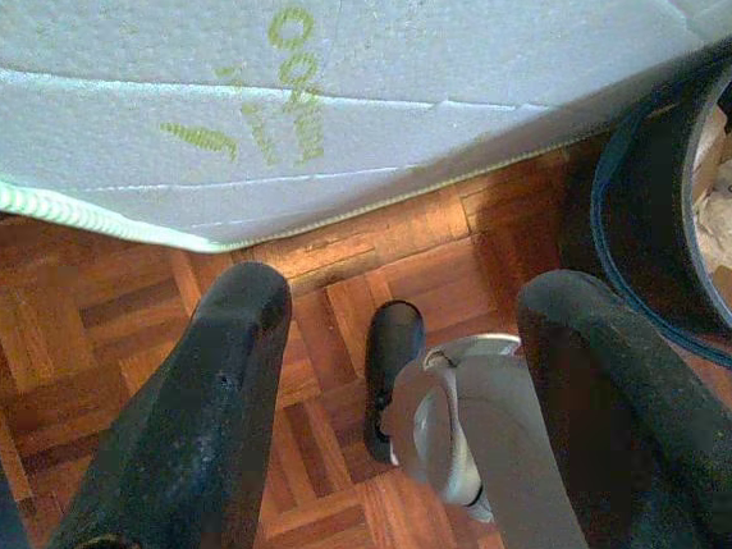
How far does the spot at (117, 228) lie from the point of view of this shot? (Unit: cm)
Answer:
30.4 centimeters
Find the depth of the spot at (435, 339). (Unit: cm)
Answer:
64.9 centimeters
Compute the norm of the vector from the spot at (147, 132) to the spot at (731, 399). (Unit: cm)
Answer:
77.4 centimeters
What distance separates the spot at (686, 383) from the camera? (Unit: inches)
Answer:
2.6 inches
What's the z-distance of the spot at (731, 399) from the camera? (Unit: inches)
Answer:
26.6 inches
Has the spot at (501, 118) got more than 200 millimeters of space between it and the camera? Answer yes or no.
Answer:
yes
